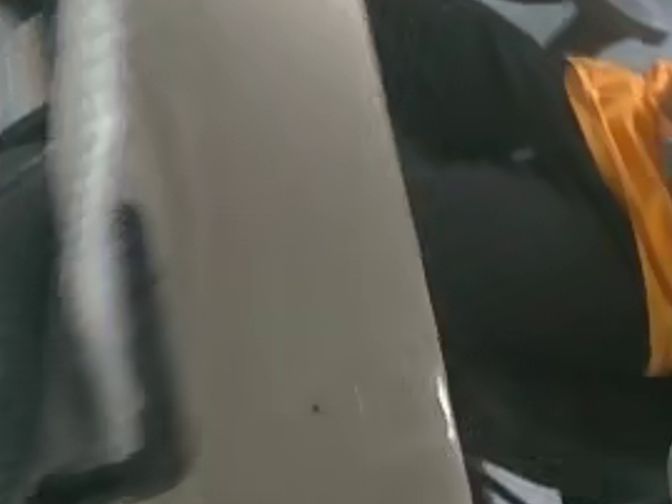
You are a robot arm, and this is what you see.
> Find which of the surface at 91,427 and the surface at 281,290 lies farther from the camera.
(a) the surface at 281,290
(b) the surface at 91,427
a
> Check: the surface at 103,298 nearer than 6 centimeters to camera?
(a) Yes
(b) No
b
> Check whether the distance from the camera to the surface at 316,116 is below 17 centimeters.
(a) No
(b) Yes
a
> What's the distance from my viewpoint to the surface at 306,378?
(a) 101 centimeters
(b) 22 centimeters
(c) 215 centimeters
(d) 47 centimeters
b
> What's the camera's distance to the surface at 405,373?
(a) 24 centimeters
(b) 12 centimeters
a
> Depth of the surface at 333,240 from the viewer?
(a) 25 centimeters
(b) 53 centimeters
a
